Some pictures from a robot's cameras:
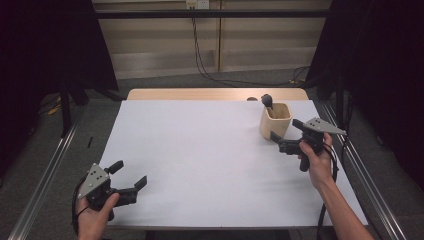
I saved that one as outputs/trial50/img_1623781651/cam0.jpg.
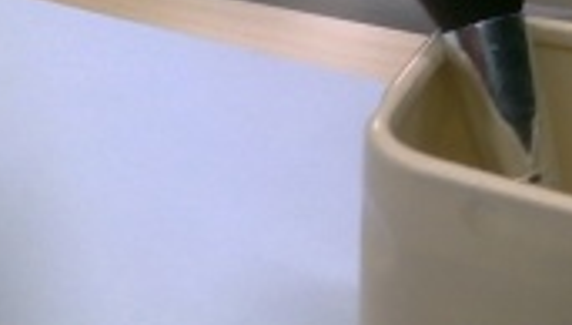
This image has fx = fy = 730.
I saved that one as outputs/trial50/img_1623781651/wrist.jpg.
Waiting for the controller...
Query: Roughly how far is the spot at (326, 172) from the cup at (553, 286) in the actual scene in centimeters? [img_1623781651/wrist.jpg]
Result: 18.7 cm.
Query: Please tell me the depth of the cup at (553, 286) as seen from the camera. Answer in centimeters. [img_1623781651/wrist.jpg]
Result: 14.9 cm.
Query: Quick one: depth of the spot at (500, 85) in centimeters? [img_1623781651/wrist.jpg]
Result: 18.3 cm.
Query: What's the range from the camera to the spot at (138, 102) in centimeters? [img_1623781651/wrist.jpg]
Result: 38.6 cm.
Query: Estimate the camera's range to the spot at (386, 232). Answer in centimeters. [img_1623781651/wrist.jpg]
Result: 16.7 cm.
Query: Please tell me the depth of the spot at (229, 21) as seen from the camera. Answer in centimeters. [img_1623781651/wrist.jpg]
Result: 51.4 cm.
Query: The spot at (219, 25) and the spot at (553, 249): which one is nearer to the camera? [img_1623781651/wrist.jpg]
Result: The spot at (553, 249).
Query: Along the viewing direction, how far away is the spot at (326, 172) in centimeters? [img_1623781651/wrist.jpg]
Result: 33.1 cm.
